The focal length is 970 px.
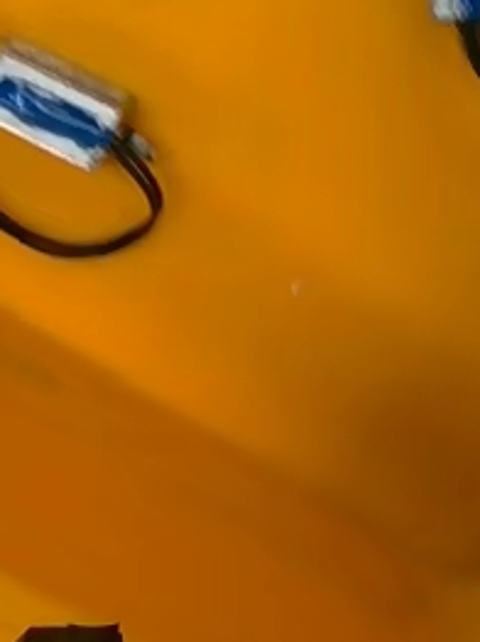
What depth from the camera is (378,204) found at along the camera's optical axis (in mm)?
212

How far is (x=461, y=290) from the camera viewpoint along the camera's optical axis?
0.220 m

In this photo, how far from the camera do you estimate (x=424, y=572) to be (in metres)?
0.257

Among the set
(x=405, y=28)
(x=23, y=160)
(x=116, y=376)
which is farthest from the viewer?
(x=116, y=376)

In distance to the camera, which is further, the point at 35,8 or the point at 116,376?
the point at 116,376

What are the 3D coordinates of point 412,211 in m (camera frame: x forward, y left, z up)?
(0.212, -0.039, 0.024)

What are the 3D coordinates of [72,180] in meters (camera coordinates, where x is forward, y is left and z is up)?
(0.218, 0.037, 0.032)

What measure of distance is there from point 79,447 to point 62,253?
0.143ft

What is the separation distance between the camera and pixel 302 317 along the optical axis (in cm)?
22.8

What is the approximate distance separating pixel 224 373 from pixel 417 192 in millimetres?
65

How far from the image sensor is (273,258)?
0.222 metres

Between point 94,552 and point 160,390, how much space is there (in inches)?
1.90

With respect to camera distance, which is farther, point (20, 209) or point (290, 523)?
point (290, 523)

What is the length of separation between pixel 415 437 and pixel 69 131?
0.111 m

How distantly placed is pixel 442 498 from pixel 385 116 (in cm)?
10.2

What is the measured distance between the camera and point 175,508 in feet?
0.745

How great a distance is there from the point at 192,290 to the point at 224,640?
0.248 feet

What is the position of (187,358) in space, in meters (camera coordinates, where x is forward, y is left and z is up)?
(0.237, 0.012, -0.009)

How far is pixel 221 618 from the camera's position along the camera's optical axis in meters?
0.211

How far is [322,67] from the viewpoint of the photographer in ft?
0.651

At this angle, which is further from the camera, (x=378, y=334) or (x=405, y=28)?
(x=378, y=334)

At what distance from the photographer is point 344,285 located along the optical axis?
223mm

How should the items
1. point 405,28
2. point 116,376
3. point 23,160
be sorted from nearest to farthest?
point 405,28
point 23,160
point 116,376
